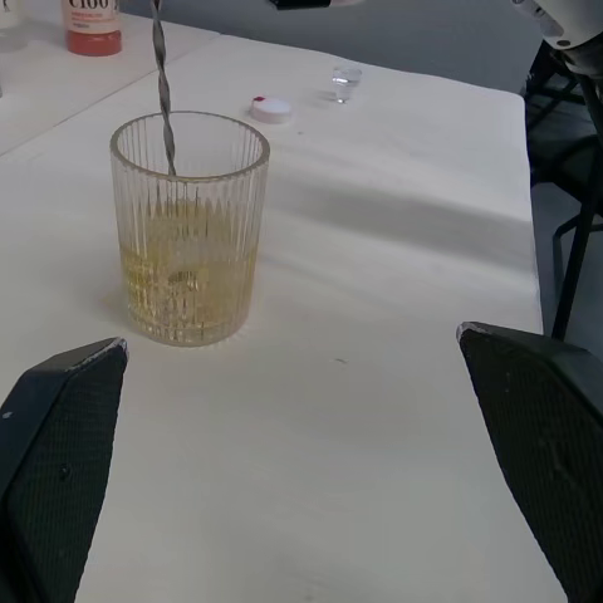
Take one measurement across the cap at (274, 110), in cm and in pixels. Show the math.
Actual span ≈ 3.6 cm
Edges: (250, 107), (289, 113)
Span in the image = √((289 - 250)² + (113 - 107)²) = 39 px
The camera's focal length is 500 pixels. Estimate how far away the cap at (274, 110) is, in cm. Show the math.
Depth = focal length × actual span / span in the image = 500 × 3.6 / 39 = 46.2 cm
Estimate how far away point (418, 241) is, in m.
0.34
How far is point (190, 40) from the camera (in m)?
0.63
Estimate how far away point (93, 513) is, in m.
0.08
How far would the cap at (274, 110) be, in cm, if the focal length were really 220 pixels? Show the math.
Depth = focal length × actual span / span in the image = 220 × 3.6 / 39 = 20.3 cm
